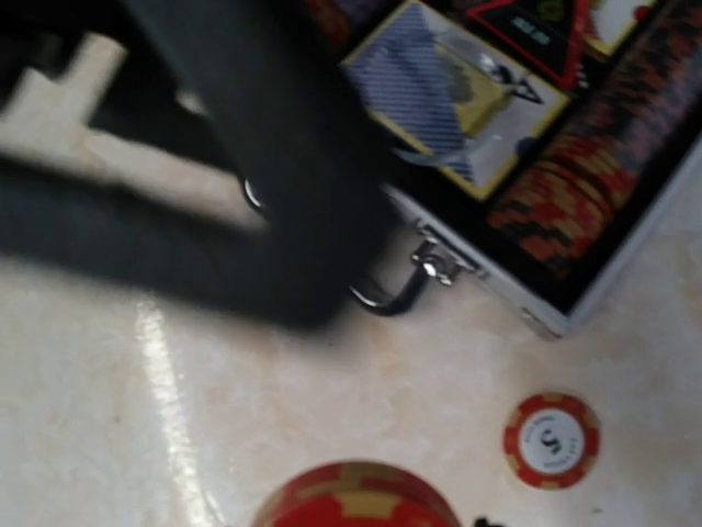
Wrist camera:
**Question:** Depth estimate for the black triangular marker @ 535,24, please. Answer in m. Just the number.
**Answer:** 0.238

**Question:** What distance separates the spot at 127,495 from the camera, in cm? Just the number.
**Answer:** 23.4

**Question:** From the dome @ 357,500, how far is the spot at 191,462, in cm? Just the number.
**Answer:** 17.8

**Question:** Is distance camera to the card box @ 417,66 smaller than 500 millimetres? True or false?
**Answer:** True

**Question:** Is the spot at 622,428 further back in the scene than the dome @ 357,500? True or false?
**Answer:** True

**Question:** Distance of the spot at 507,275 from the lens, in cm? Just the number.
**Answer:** 20.5

